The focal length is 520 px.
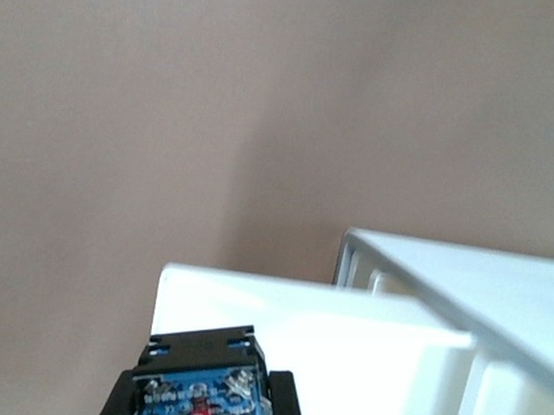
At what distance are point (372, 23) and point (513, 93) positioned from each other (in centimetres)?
14.4

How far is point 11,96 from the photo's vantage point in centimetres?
39.4

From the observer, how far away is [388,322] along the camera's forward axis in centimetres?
26.2

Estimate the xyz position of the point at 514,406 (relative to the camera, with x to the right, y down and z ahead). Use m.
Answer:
(0.120, 0.101, 0.267)

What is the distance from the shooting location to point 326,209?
1.512 ft

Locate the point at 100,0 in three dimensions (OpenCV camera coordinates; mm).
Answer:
(-137, -161, 392)

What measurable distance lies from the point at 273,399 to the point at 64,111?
341mm

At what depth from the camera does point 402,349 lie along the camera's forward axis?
33.0 centimetres

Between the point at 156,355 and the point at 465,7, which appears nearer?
the point at 156,355

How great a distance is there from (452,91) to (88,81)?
307mm

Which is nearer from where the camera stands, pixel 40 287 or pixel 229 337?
pixel 229 337

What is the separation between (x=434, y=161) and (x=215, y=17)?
228mm

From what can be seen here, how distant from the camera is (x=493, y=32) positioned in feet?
1.489

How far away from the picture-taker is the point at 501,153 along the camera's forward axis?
18.82 inches

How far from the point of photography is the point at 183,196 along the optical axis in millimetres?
436

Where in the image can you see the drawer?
(370, 347)

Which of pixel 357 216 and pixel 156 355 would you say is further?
pixel 357 216

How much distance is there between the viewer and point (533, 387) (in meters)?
0.255
